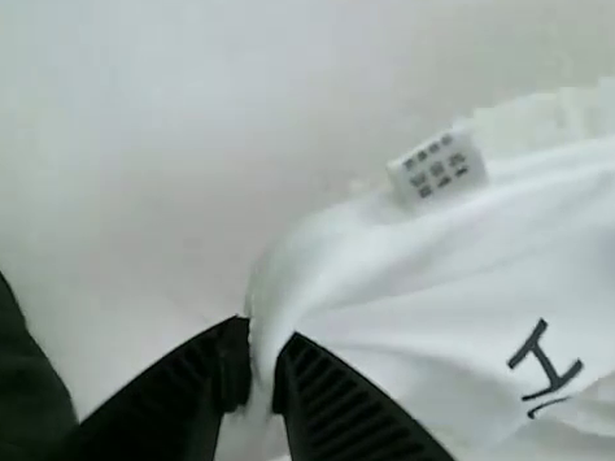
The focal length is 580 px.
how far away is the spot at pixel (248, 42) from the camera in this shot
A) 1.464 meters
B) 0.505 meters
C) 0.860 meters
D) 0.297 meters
D
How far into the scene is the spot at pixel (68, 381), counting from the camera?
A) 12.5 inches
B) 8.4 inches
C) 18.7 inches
A
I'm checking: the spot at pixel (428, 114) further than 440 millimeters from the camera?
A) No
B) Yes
A
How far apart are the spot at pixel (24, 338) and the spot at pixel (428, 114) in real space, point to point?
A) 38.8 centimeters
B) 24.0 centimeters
B
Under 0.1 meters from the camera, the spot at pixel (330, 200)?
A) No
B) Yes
A
